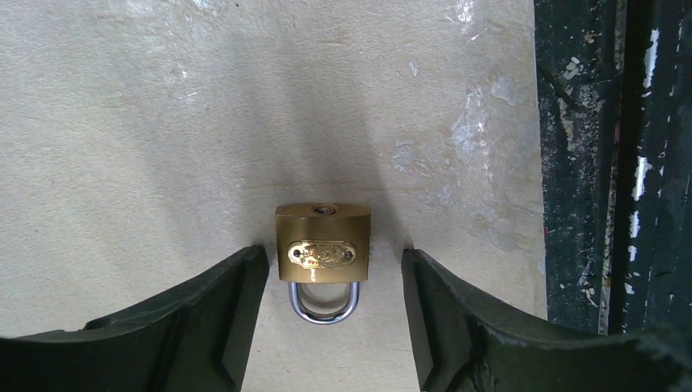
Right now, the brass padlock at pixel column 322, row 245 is 0.016 m from the gripper tips.
